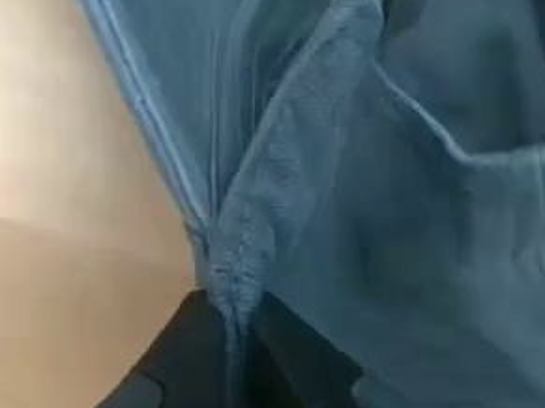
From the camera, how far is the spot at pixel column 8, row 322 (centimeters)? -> 16.0 cm
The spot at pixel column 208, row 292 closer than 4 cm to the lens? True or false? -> false
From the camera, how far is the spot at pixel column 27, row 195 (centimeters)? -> 16.2 cm
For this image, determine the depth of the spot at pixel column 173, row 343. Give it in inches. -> 3.1 in
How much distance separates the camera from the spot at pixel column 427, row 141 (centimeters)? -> 16.1 cm
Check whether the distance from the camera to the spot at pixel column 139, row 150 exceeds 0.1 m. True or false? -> true
